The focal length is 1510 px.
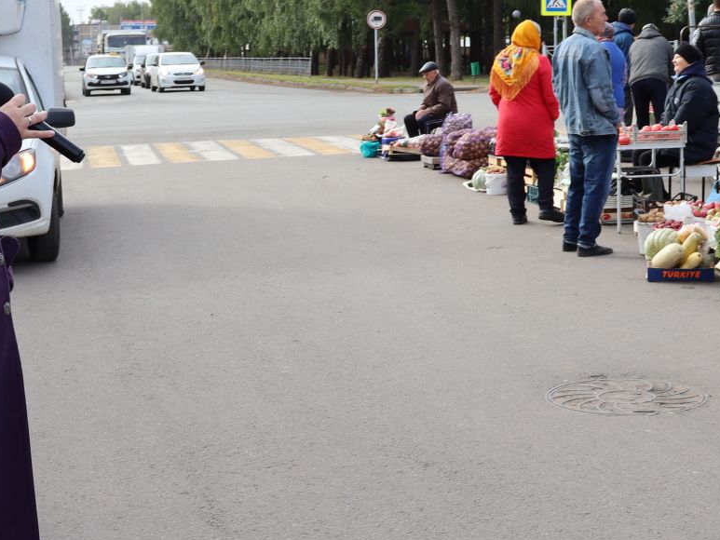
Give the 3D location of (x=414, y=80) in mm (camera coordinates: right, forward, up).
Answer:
(2211, 60643, 7647)

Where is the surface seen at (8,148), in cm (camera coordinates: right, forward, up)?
(-81, 345, 28)

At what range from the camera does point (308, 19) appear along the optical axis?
59093 millimetres

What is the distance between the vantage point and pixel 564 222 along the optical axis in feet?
43.3

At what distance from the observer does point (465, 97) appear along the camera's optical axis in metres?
43.5

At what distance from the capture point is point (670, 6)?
5052 cm

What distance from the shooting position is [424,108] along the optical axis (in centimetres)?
2127

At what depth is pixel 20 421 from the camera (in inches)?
144

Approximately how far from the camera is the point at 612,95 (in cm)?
1236

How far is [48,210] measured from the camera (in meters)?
11.9

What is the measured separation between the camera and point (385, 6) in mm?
59346

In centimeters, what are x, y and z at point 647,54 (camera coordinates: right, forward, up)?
(312, 1633, 234)
